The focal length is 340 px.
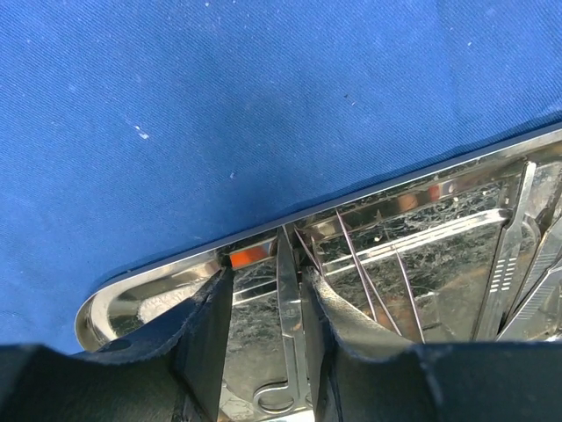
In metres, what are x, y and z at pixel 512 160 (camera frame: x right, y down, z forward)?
(0.083, -0.020, 0.125)

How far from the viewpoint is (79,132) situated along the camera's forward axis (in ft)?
0.36

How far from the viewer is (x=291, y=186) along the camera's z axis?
124mm

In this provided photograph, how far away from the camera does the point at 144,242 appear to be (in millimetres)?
133

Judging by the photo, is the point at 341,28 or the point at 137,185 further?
the point at 137,185

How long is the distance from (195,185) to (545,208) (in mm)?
142

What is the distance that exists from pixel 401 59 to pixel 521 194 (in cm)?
7.8

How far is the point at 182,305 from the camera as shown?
0.327ft

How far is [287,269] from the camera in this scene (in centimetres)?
14.6

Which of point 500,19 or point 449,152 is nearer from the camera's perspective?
point 500,19

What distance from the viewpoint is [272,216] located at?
0.13 meters

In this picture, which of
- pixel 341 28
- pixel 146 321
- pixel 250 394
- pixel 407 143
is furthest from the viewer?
pixel 250 394

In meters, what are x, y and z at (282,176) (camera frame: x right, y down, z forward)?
(-0.002, -0.013, 0.122)

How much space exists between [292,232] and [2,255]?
11.3 centimetres

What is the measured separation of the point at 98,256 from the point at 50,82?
6.6 cm

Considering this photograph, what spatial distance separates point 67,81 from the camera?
3.98 inches

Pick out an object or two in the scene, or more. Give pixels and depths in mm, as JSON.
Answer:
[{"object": "tray", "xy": [175, 272], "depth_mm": 141}]

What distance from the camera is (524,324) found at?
7.12 inches
